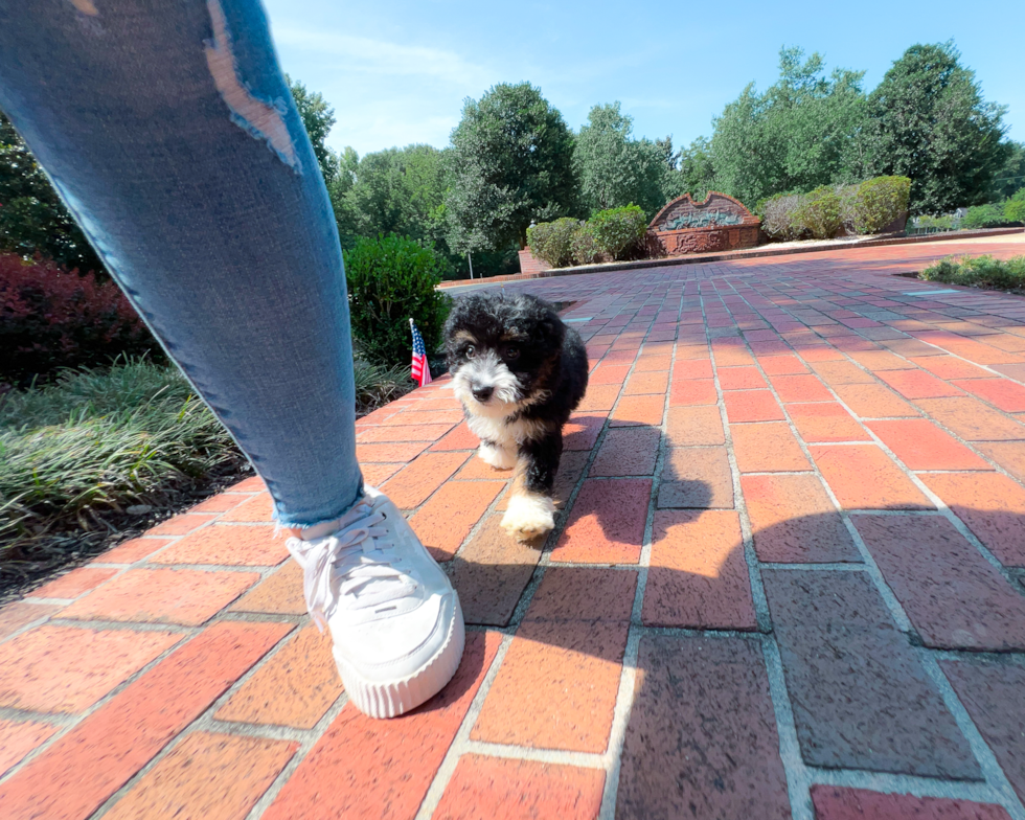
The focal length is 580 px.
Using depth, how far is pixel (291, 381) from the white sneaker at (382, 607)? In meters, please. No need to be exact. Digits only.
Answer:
0.22
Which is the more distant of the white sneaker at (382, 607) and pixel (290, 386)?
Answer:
white sneaker at (382, 607)
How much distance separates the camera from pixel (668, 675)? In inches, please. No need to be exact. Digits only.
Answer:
19
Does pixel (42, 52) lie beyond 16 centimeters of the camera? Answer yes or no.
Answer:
Yes
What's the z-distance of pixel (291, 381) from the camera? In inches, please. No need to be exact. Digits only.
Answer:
18
